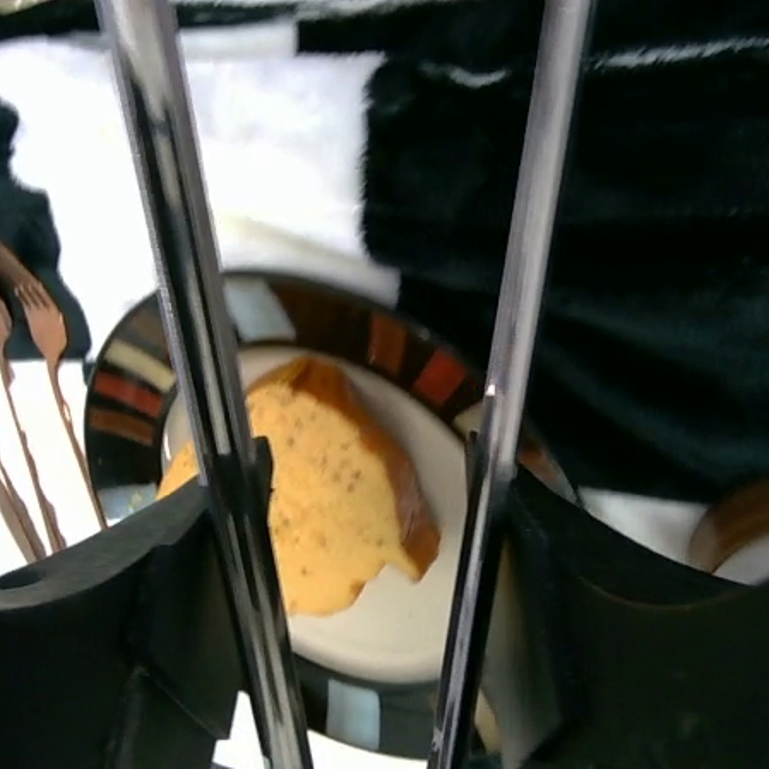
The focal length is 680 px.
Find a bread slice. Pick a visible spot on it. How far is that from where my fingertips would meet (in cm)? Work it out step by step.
Where the fingertips would meet: pixel (368, 450), depth ≈ 14.9 cm
Bread slice: pixel (348, 516), depth ≈ 23.6 cm
Forward = object depth - fingertip depth = 23.6 - 14.9 = 8.7 cm
Right of the fingertips ≈ -1.0 cm
Down from the fingertips ≈ 3.4 cm
Total distance = sqrt(forward^2 + right^2 + down^2) = sqrt(8.7^2 + (-1.0)^2 + 3.4^2) = 9.4 cm
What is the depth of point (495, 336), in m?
0.198
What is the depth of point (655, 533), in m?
0.219
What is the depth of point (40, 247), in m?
0.280
